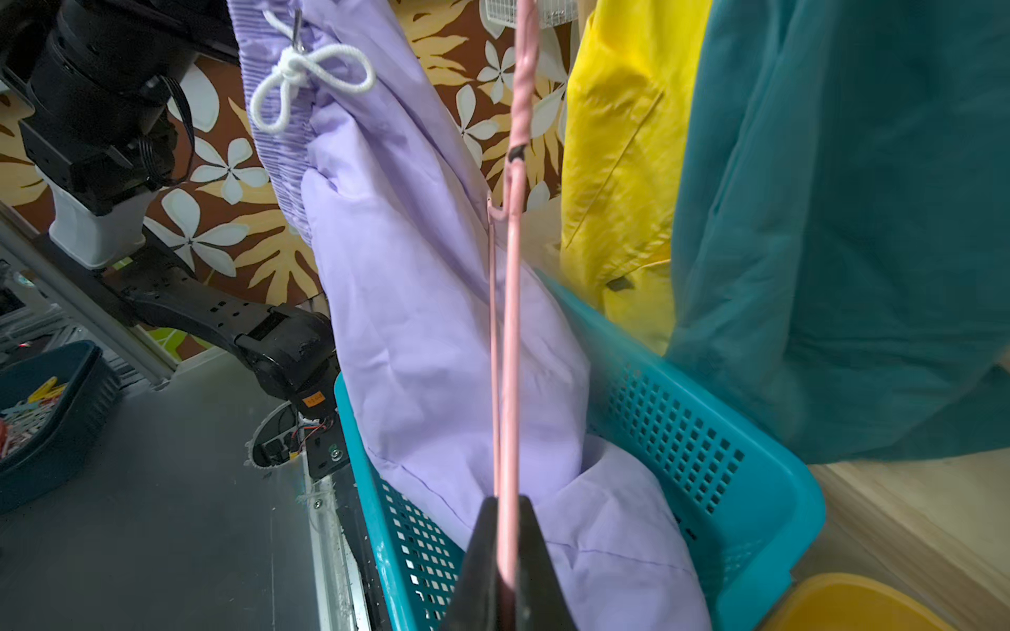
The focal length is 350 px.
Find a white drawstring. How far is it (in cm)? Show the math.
Pixel: (289, 77)
Edge pixels: (249, 105), (361, 51)
Size in pixels = √((361 - 249)² + (105 - 51)²) = 124 px
Physical size ≈ 6.3 cm
Distance from the camera = focal length · physical size / size in pixels = 350 · 6.3 / 124 = 17.8 cm
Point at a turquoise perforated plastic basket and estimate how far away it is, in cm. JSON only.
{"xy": [741, 491], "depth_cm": 26.0}
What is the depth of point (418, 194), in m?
0.206
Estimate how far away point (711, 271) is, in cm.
17.1
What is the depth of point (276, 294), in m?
0.676
